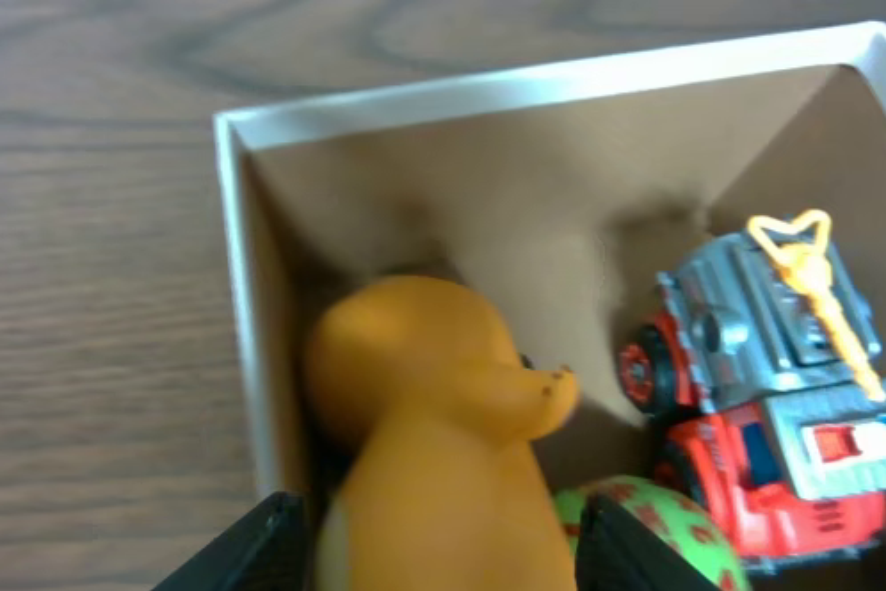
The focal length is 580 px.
gripper advance needed to reach the container at pixel (536, 180) (mm) ... 124
the orange toy at pixel (397, 358) lateral offset from jaws (mm) ... left: 9
offset from gripper axis to the container at pixel (536, 180) (mm) ... right: 35, up: 29
L/R of the yellow wind-up key at pixel (801, 260) w.r.t. gripper ... right
EE vertical move in image to aim at the yellow wind-up key at pixel (801, 260) ... up
the yellow wind-up key at pixel (801, 260) depth along approach from the fingertips (mm) ... 83
